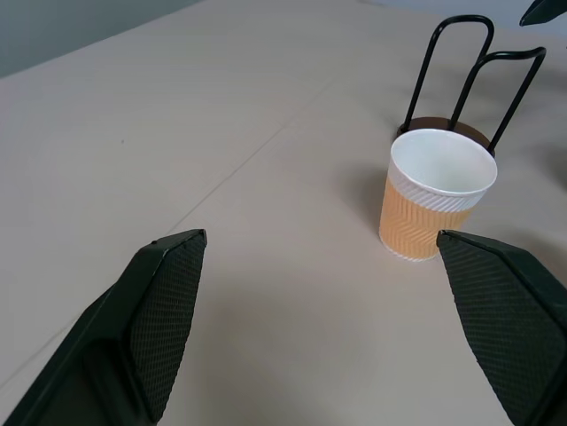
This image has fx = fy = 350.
camera depth of the point at (x=452, y=233) (millimeters) = 98
distance the point at (x=433, y=139) to the point at (x=315, y=90) (millimeters) = 248
the point at (x=315, y=90) depth (from camera) (millimeters) = 477
measured depth of the point at (x=545, y=16) (millimeters) = 287
depth to the point at (x=296, y=200) (millimeters) = 335
camera depth of the point at (x=213, y=193) (millimeters) = 343
